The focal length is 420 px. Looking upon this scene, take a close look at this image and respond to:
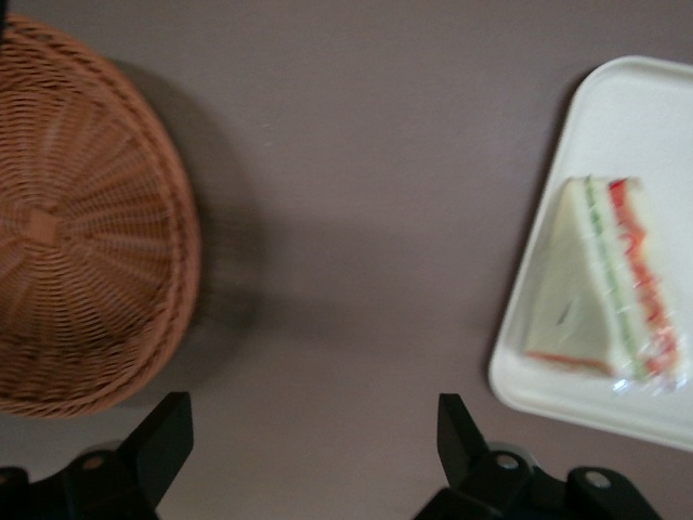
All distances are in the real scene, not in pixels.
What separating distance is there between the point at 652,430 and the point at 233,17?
1.498 ft

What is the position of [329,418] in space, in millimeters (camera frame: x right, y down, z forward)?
(-17, 134, 367)

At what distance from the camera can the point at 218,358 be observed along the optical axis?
0.36 metres

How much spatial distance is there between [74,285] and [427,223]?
292mm

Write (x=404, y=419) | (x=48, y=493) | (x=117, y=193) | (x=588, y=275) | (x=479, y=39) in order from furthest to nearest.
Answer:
1. (x=404, y=419)
2. (x=117, y=193)
3. (x=479, y=39)
4. (x=588, y=275)
5. (x=48, y=493)

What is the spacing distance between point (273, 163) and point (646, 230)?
10.36 inches

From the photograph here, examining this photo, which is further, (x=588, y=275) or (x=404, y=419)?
(x=404, y=419)

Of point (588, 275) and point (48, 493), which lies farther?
point (588, 275)

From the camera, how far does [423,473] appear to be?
0.37m

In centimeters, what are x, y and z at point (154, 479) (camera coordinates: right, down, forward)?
(-5.6, 6.1, 11.9)

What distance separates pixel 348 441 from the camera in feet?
1.21

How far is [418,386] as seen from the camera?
35.2cm

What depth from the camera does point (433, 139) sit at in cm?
31.0

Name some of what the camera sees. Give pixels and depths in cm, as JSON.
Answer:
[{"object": "sandwich", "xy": [601, 282], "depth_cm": 24.7}, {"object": "basket", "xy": [77, 293], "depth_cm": 34.6}, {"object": "tray", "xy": [638, 119], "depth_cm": 29.3}]

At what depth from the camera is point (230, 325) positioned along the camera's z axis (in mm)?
357

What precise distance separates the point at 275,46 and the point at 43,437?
0.41m

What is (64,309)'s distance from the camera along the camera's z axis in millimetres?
351

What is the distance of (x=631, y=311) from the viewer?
9.16 inches
